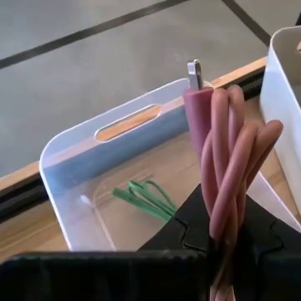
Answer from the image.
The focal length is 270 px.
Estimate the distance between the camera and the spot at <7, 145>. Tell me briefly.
Somewhere near 134.4 cm.
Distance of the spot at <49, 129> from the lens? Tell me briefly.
Approximately 135.9 cm.
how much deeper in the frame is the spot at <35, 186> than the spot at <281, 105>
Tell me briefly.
Around 4.1 cm deeper.
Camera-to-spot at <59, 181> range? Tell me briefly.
21.6 cm from the camera.
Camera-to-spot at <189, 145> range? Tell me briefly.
Around 26.8 cm.
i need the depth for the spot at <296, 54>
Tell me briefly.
24.6 cm.
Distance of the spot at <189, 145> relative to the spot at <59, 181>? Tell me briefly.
Just about 12.3 cm.
